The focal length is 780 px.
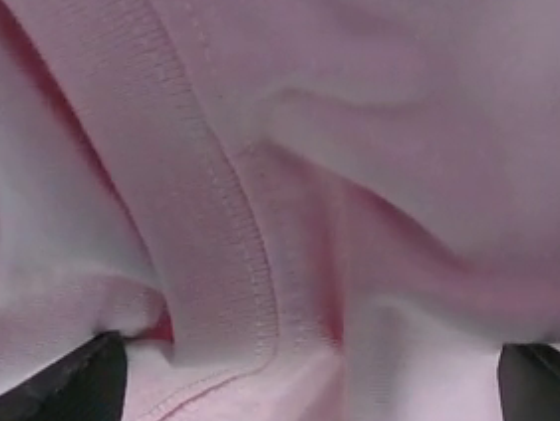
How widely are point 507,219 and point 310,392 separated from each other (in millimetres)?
53

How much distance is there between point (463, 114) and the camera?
119 millimetres

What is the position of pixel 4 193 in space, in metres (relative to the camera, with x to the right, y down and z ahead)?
(-0.043, -0.002, 0.125)

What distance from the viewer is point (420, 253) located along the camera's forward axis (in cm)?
13.1

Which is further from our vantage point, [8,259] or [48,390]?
[8,259]

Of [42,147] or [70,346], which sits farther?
[70,346]

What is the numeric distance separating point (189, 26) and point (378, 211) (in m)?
0.042

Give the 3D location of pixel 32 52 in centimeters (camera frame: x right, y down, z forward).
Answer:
(-3.6, -2.3, 11.7)

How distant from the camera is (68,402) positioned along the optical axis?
115 mm

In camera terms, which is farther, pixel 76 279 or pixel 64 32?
pixel 76 279

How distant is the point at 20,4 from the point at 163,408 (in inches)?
3.23

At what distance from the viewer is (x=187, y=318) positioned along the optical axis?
0.454 feet

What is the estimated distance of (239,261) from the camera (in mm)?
133

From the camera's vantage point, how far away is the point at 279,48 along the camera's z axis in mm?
114

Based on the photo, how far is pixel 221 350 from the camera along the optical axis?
0.143 m

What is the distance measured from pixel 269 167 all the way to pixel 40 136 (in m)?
0.035

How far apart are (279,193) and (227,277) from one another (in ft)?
0.059

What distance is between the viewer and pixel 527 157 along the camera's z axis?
0.122 meters

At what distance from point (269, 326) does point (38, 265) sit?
0.041 meters

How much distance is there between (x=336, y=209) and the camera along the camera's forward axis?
0.131 meters

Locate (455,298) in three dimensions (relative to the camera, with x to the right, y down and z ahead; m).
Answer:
(0.030, 0.015, 0.133)
